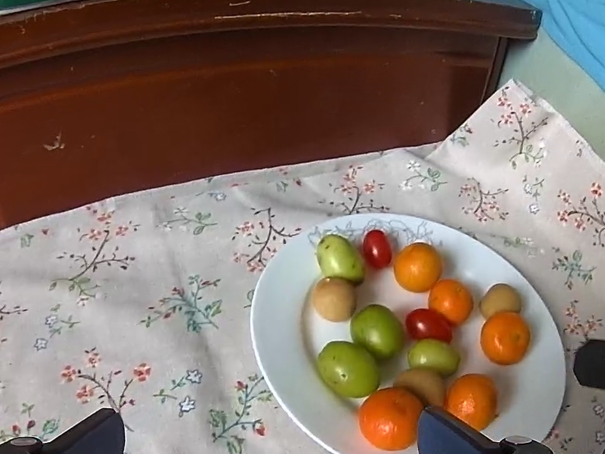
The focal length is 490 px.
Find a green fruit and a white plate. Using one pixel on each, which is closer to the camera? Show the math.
Green fruit: pixel (349, 370), depth ≈ 24.6 cm
White plate: pixel (291, 335), depth ≈ 27.8 cm
Compare the depths: 24.6 < 27.8
Closer: green fruit
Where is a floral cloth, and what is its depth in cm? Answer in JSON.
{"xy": [117, 302], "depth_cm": 29.8}
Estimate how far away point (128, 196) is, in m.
0.35
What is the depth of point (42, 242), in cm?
32.4
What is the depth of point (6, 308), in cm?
29.2
